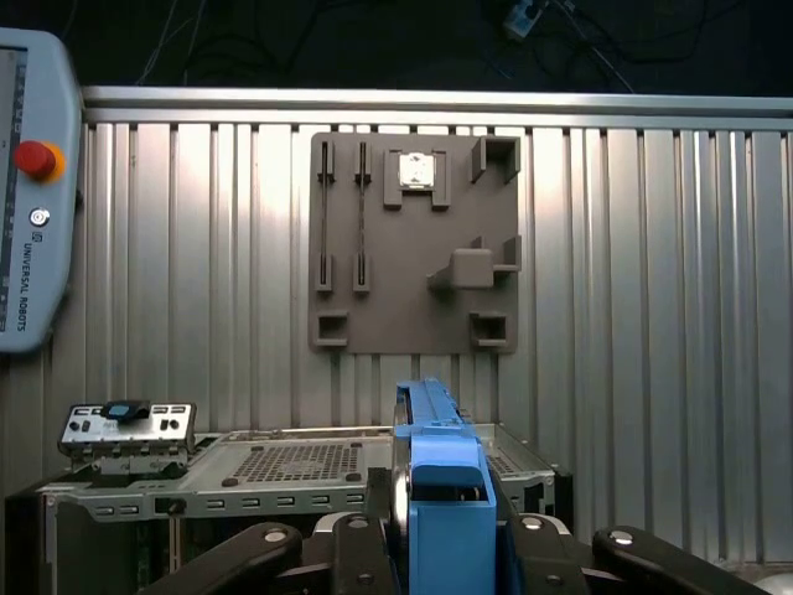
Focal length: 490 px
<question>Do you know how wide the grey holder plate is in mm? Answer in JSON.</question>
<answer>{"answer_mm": 203}</answer>
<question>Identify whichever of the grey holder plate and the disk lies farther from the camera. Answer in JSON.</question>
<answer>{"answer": "grey holder plate"}</answer>
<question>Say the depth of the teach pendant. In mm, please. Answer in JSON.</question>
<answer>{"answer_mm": 441}</answer>
